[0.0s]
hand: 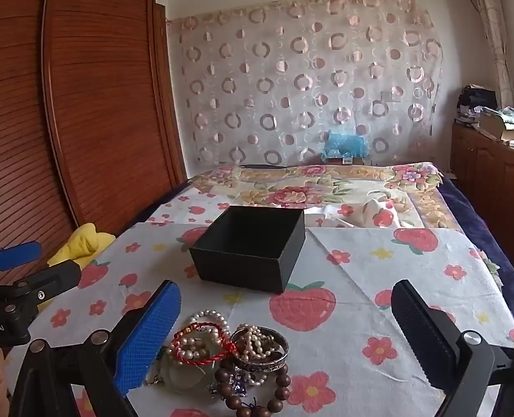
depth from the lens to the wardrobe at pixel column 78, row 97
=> The wardrobe at pixel column 78, row 97 lies at roughly 0.78 meters from the camera.
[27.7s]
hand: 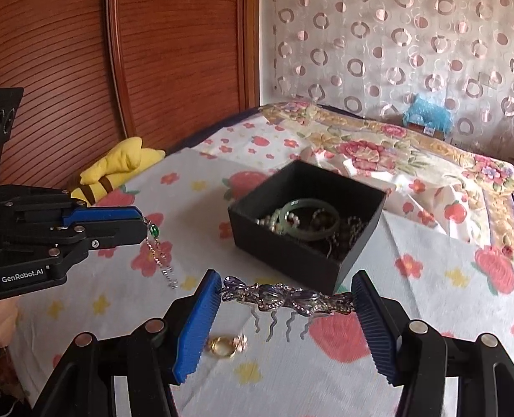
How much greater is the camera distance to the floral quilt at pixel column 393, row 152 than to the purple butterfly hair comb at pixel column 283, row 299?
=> The depth of the floral quilt at pixel column 393, row 152 exceeds that of the purple butterfly hair comb at pixel column 283, row 299 by 0.93 meters.
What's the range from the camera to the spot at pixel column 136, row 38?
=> The camera sees the spot at pixel column 136, row 38 at a depth of 0.70 meters.
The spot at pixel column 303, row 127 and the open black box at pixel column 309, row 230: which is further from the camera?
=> In this photo, of the spot at pixel column 303, row 127 and the open black box at pixel column 309, row 230, the more distant one is the spot at pixel column 303, row 127.
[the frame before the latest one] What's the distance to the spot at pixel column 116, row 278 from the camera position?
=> The camera sees the spot at pixel column 116, row 278 at a depth of 0.38 meters.
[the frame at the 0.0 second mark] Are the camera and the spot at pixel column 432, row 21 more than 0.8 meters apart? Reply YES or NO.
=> YES
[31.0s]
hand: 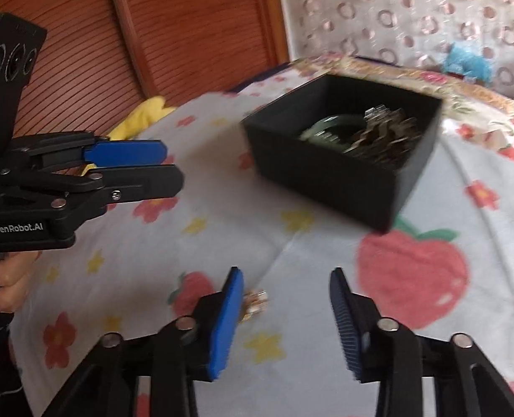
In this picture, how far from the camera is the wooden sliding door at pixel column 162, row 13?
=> The camera sees the wooden sliding door at pixel column 162, row 13 at a depth of 0.68 meters.
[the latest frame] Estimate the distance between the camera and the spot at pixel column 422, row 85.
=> The camera sees the spot at pixel column 422, row 85 at a depth of 0.88 meters.
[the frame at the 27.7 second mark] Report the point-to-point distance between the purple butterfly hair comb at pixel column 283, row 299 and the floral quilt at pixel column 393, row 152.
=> The estimated distance from the floral quilt at pixel column 393, row 152 to the purple butterfly hair comb at pixel column 283, row 299 is 1.14 meters.
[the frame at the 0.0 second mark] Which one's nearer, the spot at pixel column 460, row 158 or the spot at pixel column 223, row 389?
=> From the camera's viewpoint, the closer of the spot at pixel column 460, row 158 and the spot at pixel column 223, row 389 is the spot at pixel column 223, row 389.
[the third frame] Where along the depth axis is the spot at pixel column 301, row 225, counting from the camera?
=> The distance from the camera to the spot at pixel column 301, row 225 is 0.18 meters.
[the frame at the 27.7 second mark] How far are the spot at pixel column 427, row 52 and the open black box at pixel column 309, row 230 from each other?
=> The direct distance between the spot at pixel column 427, row 52 and the open black box at pixel column 309, row 230 works out to 1.90 meters.
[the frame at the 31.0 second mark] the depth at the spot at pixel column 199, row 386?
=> The distance between the lens and the spot at pixel column 199, row 386 is 0.12 meters.
